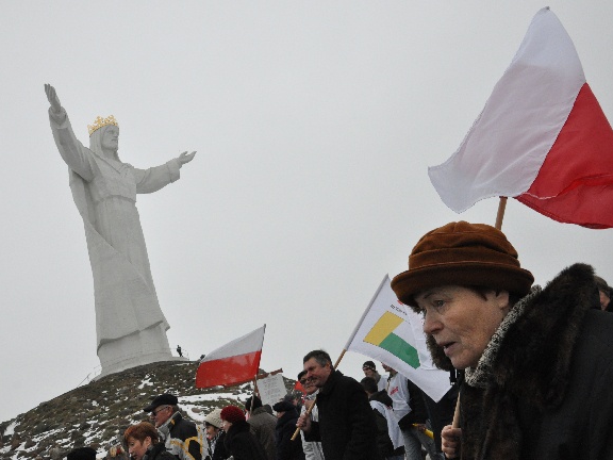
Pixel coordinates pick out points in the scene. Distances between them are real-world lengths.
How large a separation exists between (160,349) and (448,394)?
1940 centimetres

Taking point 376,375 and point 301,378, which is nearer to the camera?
point 301,378

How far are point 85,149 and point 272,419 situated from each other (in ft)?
60.8

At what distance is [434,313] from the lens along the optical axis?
206 centimetres

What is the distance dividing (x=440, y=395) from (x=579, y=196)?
227 centimetres

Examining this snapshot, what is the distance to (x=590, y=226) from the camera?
315 cm

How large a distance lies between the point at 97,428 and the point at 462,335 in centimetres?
1761

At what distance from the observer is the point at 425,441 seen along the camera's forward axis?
7130mm

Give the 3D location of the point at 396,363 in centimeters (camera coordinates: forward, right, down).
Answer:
(548, 77, 114)

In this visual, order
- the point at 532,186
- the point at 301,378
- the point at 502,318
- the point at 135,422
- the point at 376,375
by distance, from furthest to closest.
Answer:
the point at 135,422
the point at 376,375
the point at 301,378
the point at 532,186
the point at 502,318

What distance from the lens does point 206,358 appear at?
909 centimetres

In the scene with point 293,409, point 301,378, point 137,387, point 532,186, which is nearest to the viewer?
point 532,186

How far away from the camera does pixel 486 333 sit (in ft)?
6.44

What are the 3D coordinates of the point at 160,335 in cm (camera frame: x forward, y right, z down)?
(2359, -536, 388)

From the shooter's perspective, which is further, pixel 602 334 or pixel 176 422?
pixel 176 422

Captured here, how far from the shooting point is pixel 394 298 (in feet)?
19.1

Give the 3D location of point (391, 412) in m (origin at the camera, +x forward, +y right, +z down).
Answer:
(7.54, 0.99, 2.14)

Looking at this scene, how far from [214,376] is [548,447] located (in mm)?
7783

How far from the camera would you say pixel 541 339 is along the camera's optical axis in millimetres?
1655

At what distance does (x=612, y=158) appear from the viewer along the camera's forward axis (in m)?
3.05

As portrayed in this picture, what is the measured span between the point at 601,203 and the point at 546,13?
118cm

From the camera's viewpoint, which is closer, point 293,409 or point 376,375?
point 293,409

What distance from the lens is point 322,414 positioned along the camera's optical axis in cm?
539
